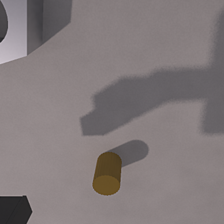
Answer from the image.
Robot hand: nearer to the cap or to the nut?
cap
